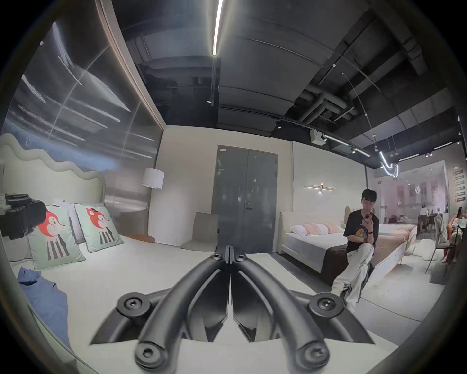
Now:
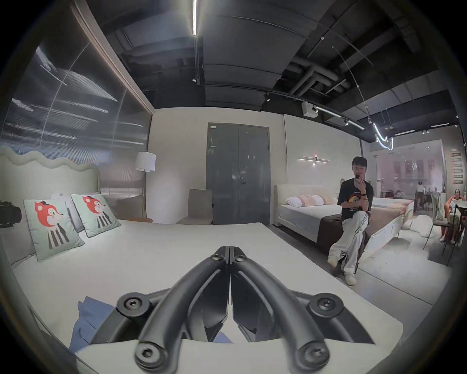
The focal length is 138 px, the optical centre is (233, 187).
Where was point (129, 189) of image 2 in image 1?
[133, 200]
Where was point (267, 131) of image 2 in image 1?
[276, 157]
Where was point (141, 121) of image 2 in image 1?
[152, 135]
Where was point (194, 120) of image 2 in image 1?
[204, 141]
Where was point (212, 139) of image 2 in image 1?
[220, 161]
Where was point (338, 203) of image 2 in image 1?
[345, 234]
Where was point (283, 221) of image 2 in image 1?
[287, 249]
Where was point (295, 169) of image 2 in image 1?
[301, 197]
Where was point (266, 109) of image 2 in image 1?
[276, 136]
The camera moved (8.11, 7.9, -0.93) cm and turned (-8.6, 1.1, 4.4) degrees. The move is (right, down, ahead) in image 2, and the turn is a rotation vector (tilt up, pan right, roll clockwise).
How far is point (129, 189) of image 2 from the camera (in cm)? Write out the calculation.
Same point in image 1: (133, 200)
Lens distortion: too large to triangulate
Estimated depth ≈ 198.5 cm
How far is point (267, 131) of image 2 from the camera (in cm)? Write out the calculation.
Same point in image 1: (276, 157)
Lens distortion: small
Without the rotation = (276, 157) rotated by (8.6, -1.1, -4.4) degrees = (272, 131)
Shift in x = 272 − 267 = 5 px, too small to triangulate
Estimated depth ≈ 306.6 cm
